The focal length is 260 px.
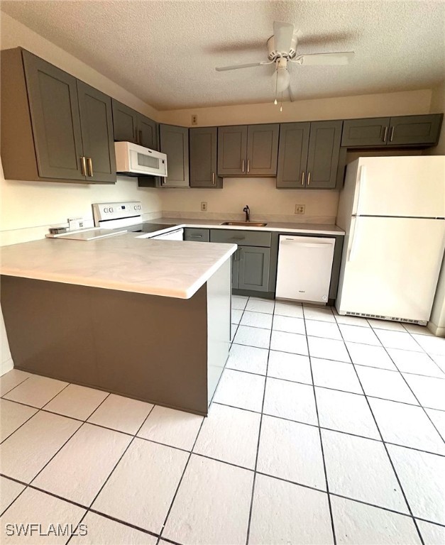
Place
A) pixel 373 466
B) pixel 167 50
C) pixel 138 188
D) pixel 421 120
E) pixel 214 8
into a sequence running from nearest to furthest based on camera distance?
pixel 373 466
pixel 214 8
pixel 167 50
pixel 421 120
pixel 138 188

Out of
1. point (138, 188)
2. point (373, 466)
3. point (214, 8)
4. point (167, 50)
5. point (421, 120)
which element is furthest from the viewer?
point (138, 188)

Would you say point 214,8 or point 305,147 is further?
point 305,147

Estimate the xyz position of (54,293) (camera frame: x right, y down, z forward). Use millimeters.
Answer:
(-990, 123, 1542)

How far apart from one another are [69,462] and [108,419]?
251 millimetres

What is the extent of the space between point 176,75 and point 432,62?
2.21m

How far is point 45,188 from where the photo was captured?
6.49 feet

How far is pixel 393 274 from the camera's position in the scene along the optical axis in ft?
8.05

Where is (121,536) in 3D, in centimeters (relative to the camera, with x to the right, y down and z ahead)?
(-37, 97, 96)

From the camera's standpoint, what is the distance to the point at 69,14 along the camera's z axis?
1.66m

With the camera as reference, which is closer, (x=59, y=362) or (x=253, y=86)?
(x=59, y=362)

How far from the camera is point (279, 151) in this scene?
3000 millimetres

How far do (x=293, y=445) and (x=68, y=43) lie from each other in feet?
10.1

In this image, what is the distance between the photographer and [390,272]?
96.8 inches

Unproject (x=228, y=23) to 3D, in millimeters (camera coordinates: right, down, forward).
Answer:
(42, -1639, 1726)

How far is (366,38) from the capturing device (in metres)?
1.87

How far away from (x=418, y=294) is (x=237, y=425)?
2.12 meters

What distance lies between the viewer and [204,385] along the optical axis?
1.41 metres

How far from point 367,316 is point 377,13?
7.75 feet

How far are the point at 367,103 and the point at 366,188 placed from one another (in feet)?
4.35

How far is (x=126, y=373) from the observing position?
1548 mm

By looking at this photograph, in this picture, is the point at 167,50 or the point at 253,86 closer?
the point at 167,50

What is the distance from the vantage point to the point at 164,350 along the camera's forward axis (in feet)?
4.66
